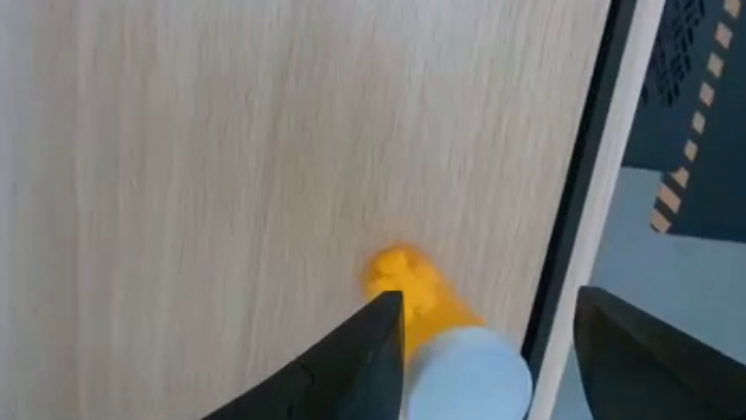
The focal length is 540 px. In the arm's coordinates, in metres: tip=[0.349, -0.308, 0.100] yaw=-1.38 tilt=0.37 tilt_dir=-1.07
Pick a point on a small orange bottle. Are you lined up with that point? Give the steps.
Small orange bottle: pixel (441, 355)
Going straight down, the gripper lands at: (417, 247)
Offset right in the picture ≈ -0.012 m, ignoring height (the point only appears right of the landing spot because of the viewpoint)
Offset up in the picture ≈ -0.006 m
Picture right, in the arm's axes = (cos(yaw), sin(yaw)) = (cos(-1.38), sin(-1.38)) = (0.190, -0.982)
Picture up, in the arm's axes = (-sin(yaw), cos(yaw)) = (0.982, 0.190)
Move = offset right × picture right + offset up × picture up = -0.012 × (0.190, -0.982) + (-0.006) × (0.982, 0.190) = (-0.008, 0.011) m
Target = tip + move = (0.349, -0.308) + (-0.008, 0.011) = (0.341, -0.297) m
Distance to move = √((-0.008)² + 0.011²) = 0.014 m
Lined up (within 0.02 m)? 0.014 < 0.02, so yes
